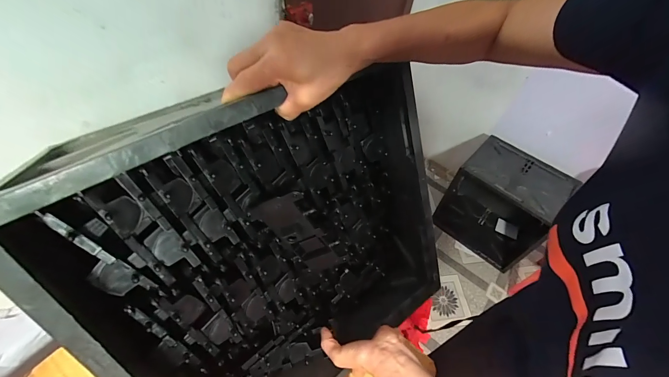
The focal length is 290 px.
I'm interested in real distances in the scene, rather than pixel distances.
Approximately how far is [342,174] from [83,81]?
1.481 ft

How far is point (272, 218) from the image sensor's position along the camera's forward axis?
13.84 inches

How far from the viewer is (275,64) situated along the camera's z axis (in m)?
0.244

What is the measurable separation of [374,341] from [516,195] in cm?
109.2

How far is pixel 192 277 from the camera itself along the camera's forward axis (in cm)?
34.1

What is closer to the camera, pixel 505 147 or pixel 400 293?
pixel 400 293

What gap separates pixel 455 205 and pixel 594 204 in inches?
58.37

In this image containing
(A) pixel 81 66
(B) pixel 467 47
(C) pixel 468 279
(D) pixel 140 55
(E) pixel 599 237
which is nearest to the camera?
(E) pixel 599 237

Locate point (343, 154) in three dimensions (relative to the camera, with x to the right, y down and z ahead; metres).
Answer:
(0.013, -0.051, 0.434)

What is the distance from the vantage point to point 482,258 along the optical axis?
144.4cm

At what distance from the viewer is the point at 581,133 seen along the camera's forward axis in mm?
1320

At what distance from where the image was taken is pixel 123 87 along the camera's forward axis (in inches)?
20.31

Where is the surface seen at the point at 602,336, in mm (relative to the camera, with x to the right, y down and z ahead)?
(171, 95, 186)

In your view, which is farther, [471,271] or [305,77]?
[471,271]

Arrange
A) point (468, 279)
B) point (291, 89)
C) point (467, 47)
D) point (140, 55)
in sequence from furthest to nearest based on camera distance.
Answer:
point (468, 279) → point (140, 55) → point (467, 47) → point (291, 89)

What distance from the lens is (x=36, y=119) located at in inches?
18.09

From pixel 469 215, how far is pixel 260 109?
1.582 metres

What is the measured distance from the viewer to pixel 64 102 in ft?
1.543

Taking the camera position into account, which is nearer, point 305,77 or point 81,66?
point 305,77

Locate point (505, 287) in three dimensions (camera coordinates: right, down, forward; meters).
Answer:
(0.795, 0.460, 1.356)

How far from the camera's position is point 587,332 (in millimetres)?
199

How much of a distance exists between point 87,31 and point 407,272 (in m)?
0.693

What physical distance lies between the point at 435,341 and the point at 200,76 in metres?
1.220
